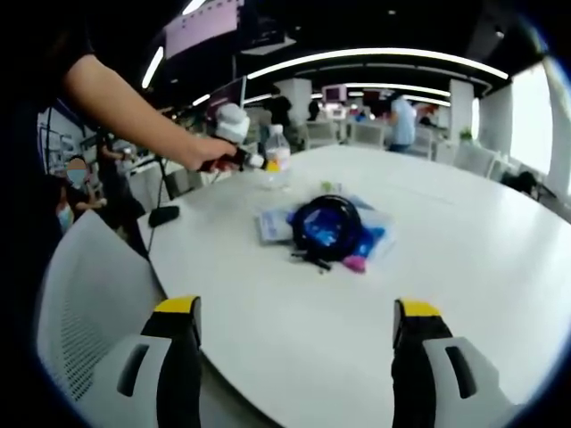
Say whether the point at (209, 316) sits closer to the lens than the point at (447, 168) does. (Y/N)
Y
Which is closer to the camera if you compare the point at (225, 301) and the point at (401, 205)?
point at (225, 301)
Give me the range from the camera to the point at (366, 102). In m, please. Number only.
2.680
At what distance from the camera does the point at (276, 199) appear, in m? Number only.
0.467
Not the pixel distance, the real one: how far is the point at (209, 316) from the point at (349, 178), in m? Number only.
0.530
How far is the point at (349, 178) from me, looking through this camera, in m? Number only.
0.572
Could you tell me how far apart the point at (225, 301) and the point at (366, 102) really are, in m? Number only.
3.522
